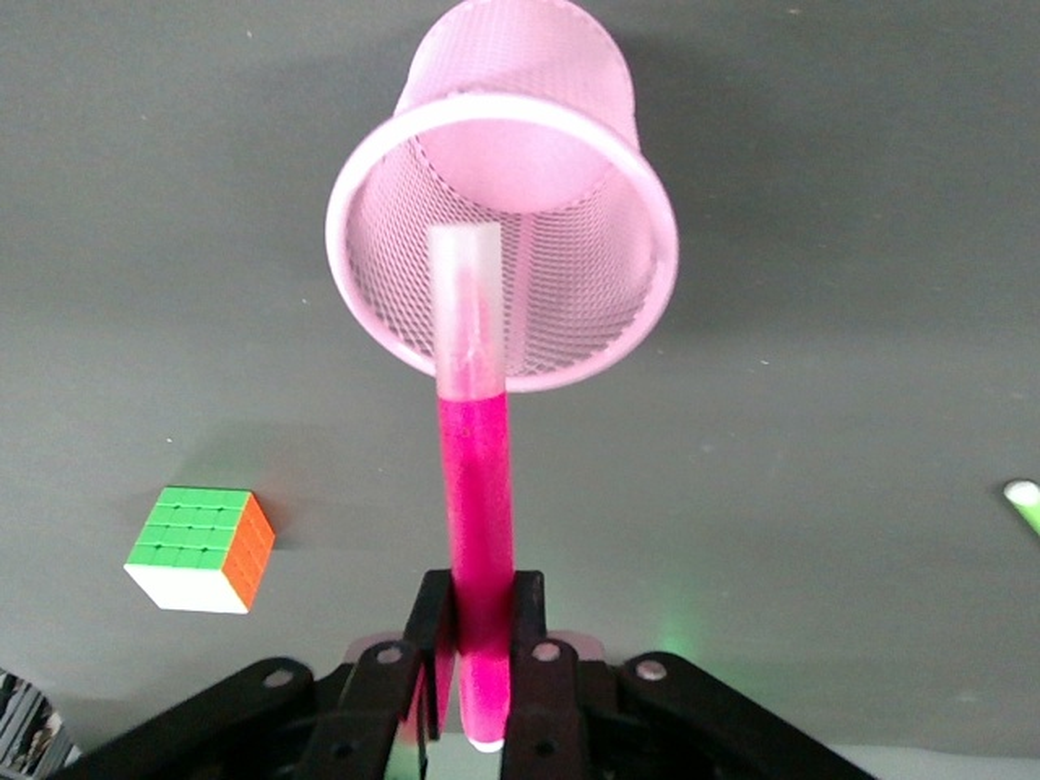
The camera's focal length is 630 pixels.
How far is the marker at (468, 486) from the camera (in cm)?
13.6
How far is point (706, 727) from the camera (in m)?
0.095
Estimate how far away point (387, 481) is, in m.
0.396
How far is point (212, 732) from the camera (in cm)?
9.6
